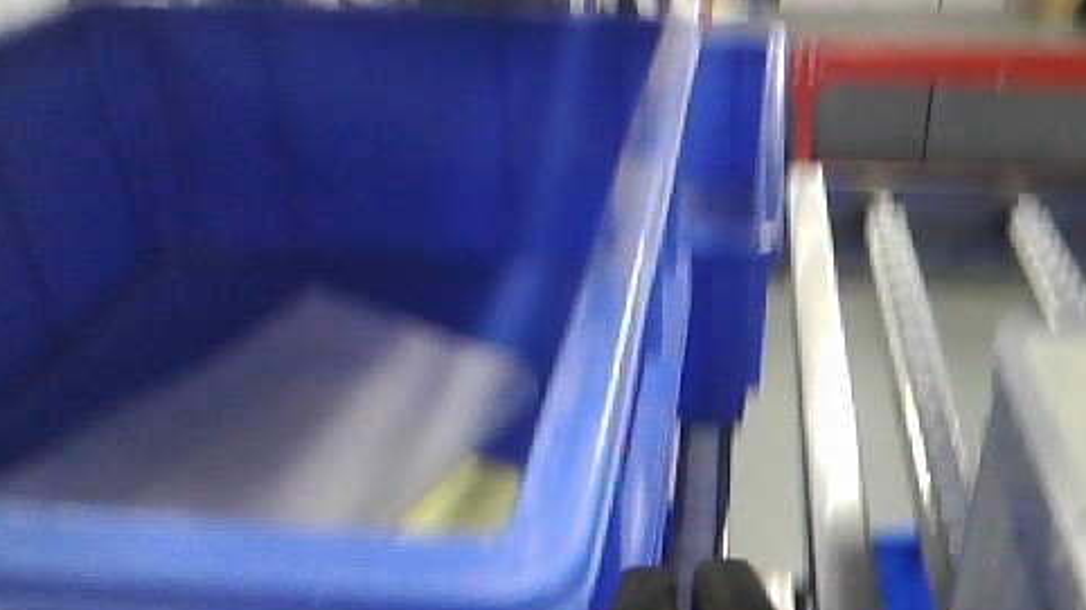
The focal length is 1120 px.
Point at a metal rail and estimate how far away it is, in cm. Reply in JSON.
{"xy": [933, 449], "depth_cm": 85.8}
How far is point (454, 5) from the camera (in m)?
0.64
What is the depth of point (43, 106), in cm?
57.4
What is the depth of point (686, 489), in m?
0.73
